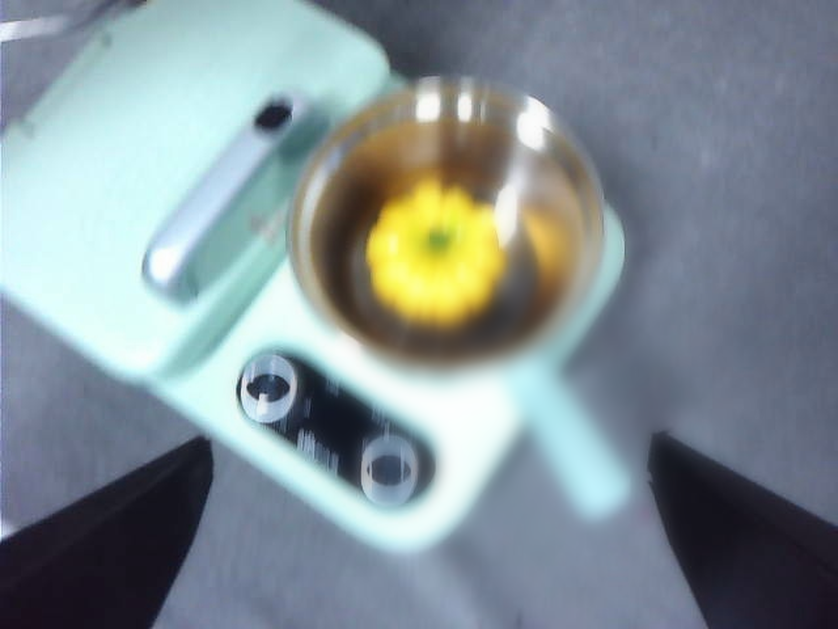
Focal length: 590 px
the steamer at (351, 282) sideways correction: left 0.042 meters
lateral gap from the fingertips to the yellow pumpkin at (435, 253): right 0.003 meters
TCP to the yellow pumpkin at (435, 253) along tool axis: 0.198 meters
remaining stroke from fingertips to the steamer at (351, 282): 0.192 meters
